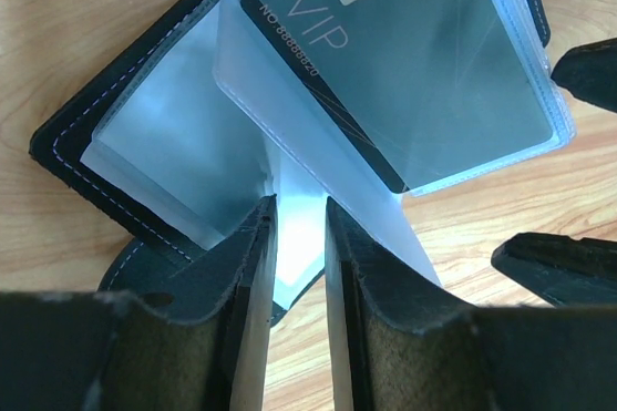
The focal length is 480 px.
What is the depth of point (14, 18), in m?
0.106
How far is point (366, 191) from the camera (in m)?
0.154
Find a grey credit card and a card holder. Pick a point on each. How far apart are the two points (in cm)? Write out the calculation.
Grey credit card: pixel (374, 12), depth ≈ 12.1 cm
Card holder: pixel (74, 150), depth ≈ 11.2 cm
Offset in the image plane ≈ 8.0 cm
Depth offset = 12.1 - 11.2 = 0.9 cm
Distance = √(offset in the image plane² + depth offset²) = √(8.0² + 0.9²) = 8.1 cm
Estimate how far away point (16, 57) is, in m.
0.108
